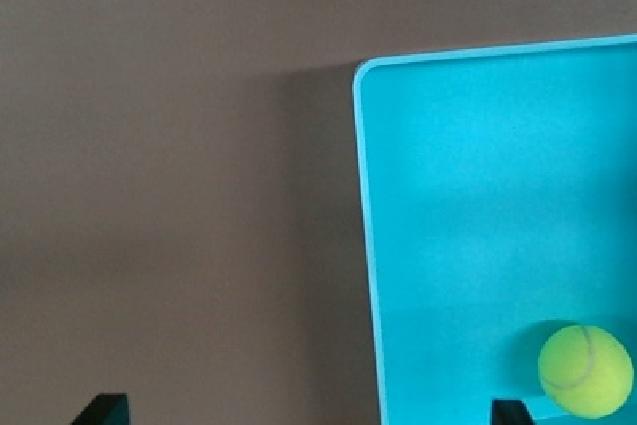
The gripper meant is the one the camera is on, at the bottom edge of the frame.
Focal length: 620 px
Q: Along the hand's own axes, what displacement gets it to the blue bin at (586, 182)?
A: The blue bin is 182 mm to the right, 31 mm up and 288 mm forward.
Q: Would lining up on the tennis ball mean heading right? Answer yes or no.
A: Yes.
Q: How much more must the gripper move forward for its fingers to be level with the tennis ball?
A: The tennis ball: 252 mm.
